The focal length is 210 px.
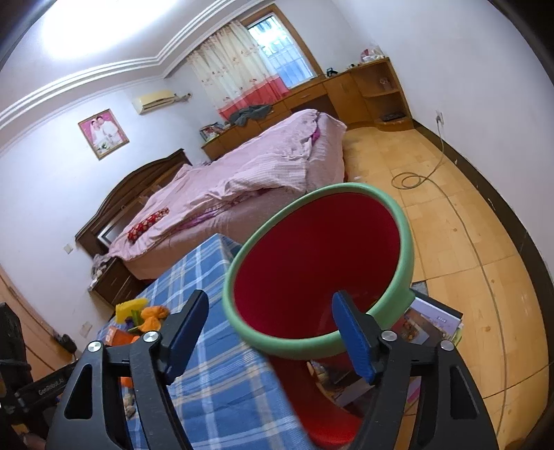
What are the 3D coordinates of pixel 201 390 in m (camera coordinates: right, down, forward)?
(-0.081, 0.175, 0.189)

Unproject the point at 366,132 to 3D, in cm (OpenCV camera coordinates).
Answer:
(114.8, -127.0, 220.3)

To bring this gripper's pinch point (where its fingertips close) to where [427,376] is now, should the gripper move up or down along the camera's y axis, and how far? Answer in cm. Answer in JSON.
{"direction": "down", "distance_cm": 2.0}

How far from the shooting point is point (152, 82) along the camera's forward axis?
2.542 meters

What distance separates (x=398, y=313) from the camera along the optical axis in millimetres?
160

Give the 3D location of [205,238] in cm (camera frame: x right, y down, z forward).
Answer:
(-34.6, 0.8, 106.6)

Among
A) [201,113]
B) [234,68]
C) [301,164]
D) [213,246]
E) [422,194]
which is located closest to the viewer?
[213,246]

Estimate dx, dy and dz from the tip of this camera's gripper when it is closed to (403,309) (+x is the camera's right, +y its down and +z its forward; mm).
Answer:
(118, 30, 32)

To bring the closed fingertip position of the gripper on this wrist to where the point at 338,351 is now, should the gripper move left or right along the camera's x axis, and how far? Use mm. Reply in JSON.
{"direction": "right", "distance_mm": 58}

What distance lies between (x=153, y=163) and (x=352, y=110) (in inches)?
108.24

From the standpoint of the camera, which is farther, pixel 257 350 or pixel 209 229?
pixel 209 229

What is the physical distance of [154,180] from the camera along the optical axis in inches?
97.53

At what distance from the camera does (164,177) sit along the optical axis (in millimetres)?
2567

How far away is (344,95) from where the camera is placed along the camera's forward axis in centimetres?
219.1

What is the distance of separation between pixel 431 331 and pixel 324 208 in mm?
307

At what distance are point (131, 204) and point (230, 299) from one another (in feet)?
8.201

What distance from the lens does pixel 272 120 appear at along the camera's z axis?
2826 mm

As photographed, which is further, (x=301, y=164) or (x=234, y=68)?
(x=234, y=68)

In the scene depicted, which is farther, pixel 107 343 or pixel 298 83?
pixel 298 83

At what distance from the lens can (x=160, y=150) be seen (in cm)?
268.3

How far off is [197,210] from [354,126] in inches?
96.52

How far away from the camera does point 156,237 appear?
1.278 meters

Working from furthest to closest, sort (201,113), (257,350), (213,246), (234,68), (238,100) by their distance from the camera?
(201,113) > (238,100) > (234,68) > (213,246) > (257,350)

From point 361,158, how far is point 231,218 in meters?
1.440

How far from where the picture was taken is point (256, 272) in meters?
0.334

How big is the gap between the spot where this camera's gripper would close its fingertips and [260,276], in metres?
0.212

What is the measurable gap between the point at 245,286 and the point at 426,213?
3.406 ft
